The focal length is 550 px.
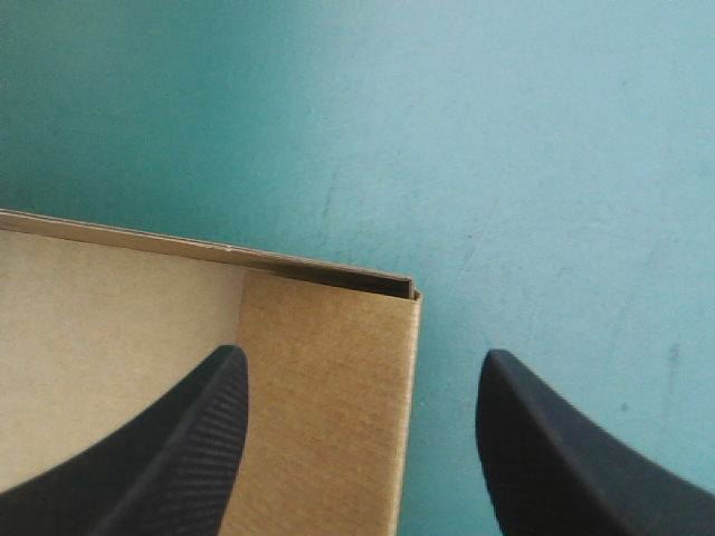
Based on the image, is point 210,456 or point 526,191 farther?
point 526,191

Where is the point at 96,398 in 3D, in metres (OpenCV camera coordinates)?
(-0.136, 0.082, 0.292)

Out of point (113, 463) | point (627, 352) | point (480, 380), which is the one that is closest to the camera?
point (113, 463)

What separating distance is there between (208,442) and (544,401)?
0.190 ft

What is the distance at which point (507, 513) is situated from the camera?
102 mm

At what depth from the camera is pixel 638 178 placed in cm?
29.5

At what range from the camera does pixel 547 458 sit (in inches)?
3.27

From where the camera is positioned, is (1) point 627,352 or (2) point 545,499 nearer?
(2) point 545,499

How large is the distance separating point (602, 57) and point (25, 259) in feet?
1.071

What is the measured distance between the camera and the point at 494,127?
0.981ft

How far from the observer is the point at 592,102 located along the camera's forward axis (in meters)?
0.298

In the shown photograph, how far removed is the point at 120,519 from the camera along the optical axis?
0.200ft

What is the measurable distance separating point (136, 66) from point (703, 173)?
1.024 ft

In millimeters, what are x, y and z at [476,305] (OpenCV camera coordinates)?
(64, 34, 294)

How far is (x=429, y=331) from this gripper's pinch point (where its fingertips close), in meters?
0.177

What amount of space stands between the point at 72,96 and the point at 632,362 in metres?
0.336

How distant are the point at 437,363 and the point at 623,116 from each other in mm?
165

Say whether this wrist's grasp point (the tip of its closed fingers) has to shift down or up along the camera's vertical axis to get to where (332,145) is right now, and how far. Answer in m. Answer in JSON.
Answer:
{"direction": "up", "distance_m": 0.085}

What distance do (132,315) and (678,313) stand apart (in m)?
0.286

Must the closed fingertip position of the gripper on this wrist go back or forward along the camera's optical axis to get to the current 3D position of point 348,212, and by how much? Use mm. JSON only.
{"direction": "forward", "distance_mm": 178}

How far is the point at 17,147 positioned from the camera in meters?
0.312

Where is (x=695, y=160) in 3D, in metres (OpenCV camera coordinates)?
(0.179, -0.043, 0.294)

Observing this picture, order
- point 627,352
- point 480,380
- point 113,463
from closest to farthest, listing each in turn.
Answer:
point 113,463 → point 480,380 → point 627,352

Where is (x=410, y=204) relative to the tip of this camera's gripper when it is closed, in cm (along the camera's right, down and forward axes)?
(2.8, -5.2, 17.6)

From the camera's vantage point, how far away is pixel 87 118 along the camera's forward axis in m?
0.311

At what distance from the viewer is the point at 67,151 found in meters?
0.310
